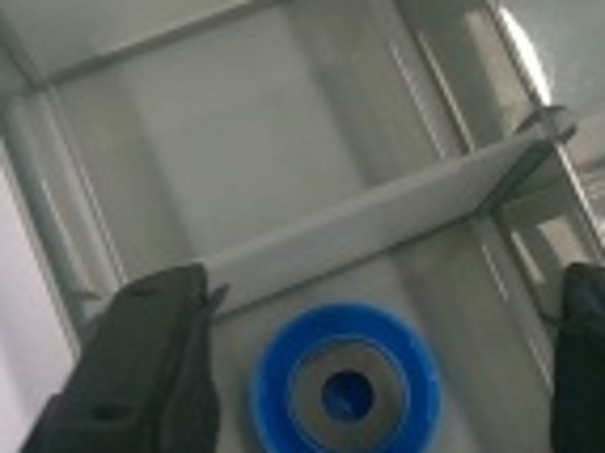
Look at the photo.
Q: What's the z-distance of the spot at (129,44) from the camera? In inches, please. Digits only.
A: 6.3
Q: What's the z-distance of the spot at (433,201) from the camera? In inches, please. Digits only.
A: 5.0
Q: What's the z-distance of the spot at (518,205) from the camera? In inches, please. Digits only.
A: 5.9
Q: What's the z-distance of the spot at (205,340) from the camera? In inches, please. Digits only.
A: 3.7
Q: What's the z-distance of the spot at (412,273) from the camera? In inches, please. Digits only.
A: 6.1
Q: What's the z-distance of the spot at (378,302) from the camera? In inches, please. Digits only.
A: 6.0
